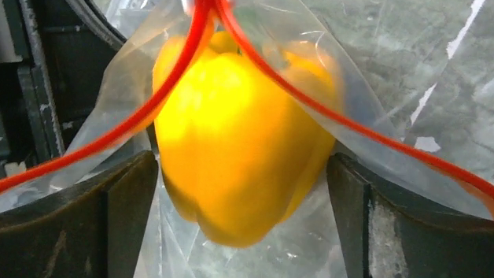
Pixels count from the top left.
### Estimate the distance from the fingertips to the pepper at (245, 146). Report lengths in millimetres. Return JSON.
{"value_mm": 36}

